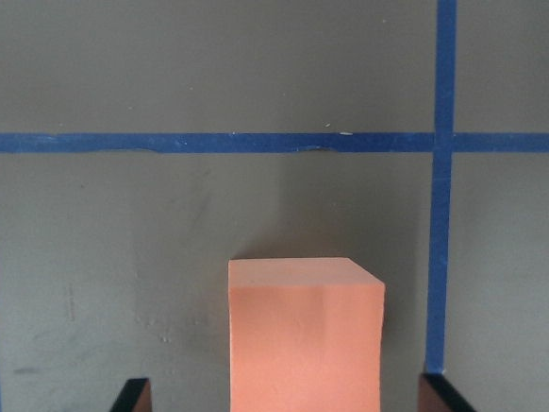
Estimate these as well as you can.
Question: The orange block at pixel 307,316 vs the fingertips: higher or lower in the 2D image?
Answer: higher

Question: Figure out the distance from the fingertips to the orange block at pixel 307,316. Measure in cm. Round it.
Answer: about 3 centimeters

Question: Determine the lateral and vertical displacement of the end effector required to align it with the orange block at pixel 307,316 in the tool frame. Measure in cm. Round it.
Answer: 1 centimeter to the right / 2 centimeters up

